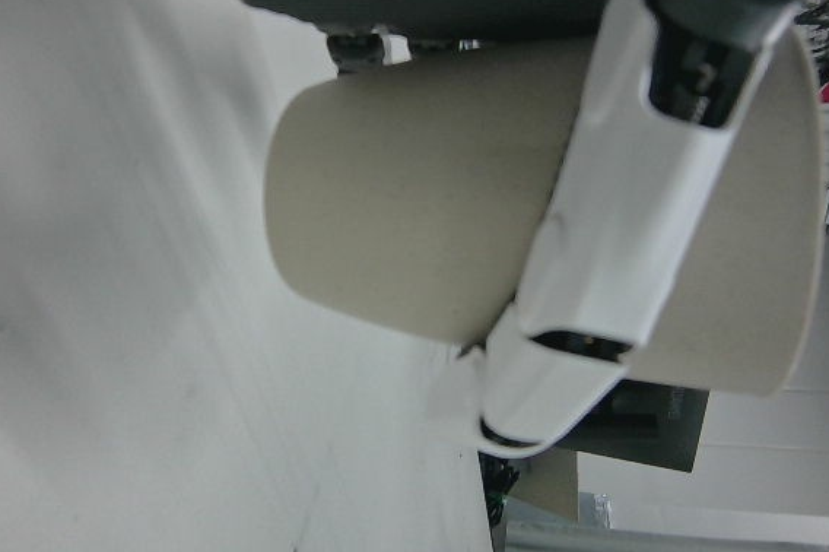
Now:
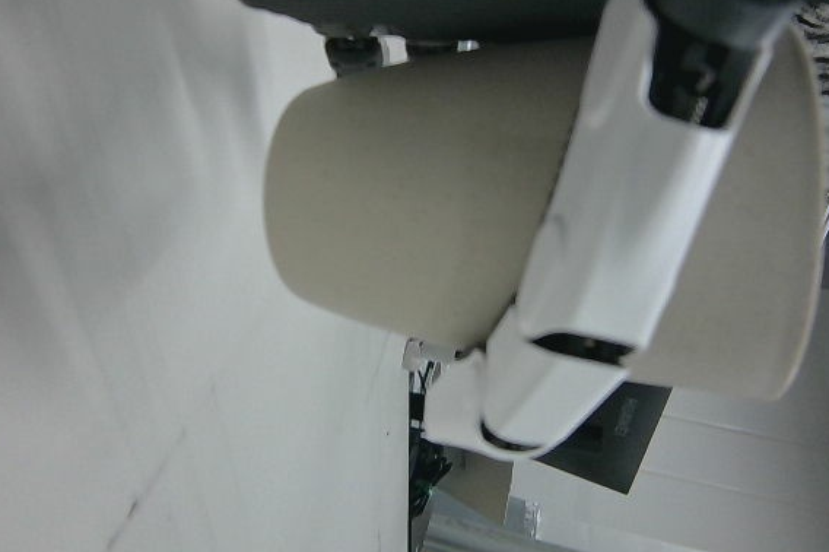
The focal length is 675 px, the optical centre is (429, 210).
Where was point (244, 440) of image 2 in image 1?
[357, 486]
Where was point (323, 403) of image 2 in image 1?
[408, 441]
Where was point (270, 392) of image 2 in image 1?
[369, 441]
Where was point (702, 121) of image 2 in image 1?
on the gripper
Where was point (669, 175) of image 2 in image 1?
moved
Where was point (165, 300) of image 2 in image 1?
[293, 388]
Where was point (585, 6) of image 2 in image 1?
on the gripper
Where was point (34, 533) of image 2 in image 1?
out of view
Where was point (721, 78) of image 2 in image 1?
on the gripper
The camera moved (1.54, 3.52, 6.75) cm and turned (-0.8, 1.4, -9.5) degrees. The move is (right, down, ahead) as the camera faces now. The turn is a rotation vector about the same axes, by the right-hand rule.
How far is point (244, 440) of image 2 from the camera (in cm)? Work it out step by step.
Same point in image 1: (357, 486)
Lens distortion: small
Corrected for the turn = (357, 486) rotated by (0.8, -1.4, 9.5) degrees = (297, 459)
Parallax in x = 297 - 244 = 53 px
Pixels from centre = 297 - 429 = -132 px
Depth = (focal length × move right - pixels from centre × move ahead) / parallax = (675 × 1.54 - (-132) × 6.75) / 53 = (1039.5 - (-891)) / 53 = 1930.5 / 53 = 36.4 cm
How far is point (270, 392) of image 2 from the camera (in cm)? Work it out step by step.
Same point in image 1: (369, 441)
Lens distortion: small
Corrected for the turn = (369, 441) rotated by (0.8, -1.4, 9.5) degrees = (316, 417)
Parallax in x = 316 - 270 = 46 px
Pixels from centre = 316 - 429 = -113 px
Depth = (focal length × move right - pixels from centre × move ahead) / parallax = (675 × 1.54 - (-113) × 6.75) / 46 = (1039.5 - (-762.75)) / 46 = 1802.25 / 46 = 39.2 cm
